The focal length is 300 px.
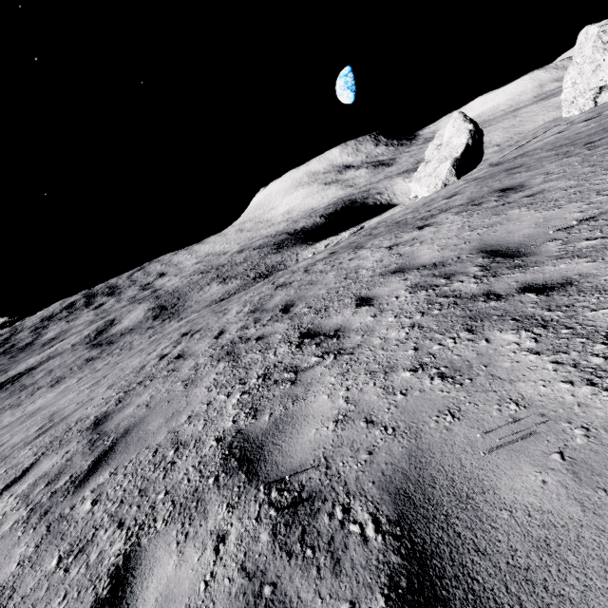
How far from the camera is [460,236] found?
5.61 meters

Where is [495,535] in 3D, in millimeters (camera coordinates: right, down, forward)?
(822, 993, 1305)

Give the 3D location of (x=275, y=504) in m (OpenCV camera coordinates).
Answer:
(-0.19, 1.29, 1.96)

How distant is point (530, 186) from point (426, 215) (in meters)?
3.57

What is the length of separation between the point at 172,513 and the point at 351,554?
1.54 meters

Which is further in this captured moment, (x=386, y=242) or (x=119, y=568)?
(x=386, y=242)

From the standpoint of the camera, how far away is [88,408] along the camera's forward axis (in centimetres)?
613

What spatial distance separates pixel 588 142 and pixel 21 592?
1299cm

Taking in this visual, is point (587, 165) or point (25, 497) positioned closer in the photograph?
point (25, 497)

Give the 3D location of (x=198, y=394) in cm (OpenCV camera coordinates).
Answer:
(-153, 131, 438)

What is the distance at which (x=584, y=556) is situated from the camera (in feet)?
3.70

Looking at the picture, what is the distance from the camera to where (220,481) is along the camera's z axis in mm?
2412

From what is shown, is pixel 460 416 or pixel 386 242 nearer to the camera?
pixel 460 416

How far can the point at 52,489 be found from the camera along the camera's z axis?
11.9ft

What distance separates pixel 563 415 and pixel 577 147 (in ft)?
32.5

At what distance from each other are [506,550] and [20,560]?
378cm

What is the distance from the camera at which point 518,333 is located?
96.1 inches

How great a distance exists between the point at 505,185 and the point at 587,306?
6.65 metres

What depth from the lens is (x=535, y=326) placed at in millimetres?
2436

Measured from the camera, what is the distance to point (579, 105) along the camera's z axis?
22.8 m

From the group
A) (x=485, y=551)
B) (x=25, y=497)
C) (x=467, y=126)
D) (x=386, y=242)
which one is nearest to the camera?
(x=485, y=551)

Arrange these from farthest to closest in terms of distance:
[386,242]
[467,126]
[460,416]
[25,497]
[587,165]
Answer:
[467,126] > [386,242] > [587,165] > [25,497] > [460,416]

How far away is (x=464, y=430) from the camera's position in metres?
1.84
